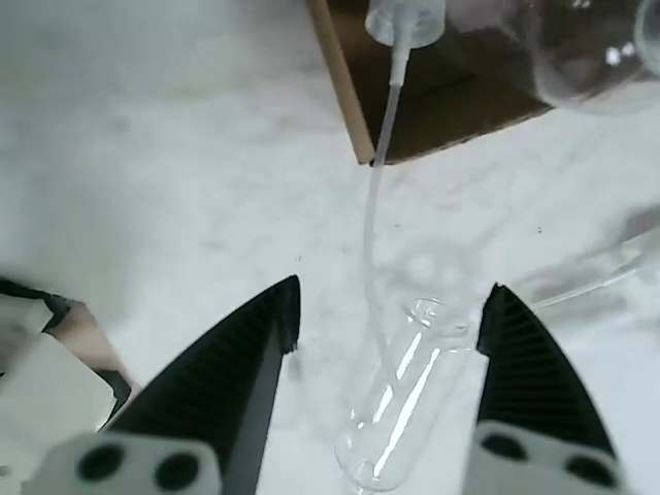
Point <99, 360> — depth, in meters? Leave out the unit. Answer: 0.24
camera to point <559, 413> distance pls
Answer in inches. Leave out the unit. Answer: 3
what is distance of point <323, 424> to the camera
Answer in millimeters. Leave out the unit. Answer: 266
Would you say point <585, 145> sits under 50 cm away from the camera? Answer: Yes.
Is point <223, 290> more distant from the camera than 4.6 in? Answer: Yes.
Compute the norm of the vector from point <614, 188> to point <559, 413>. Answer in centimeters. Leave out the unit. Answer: 17
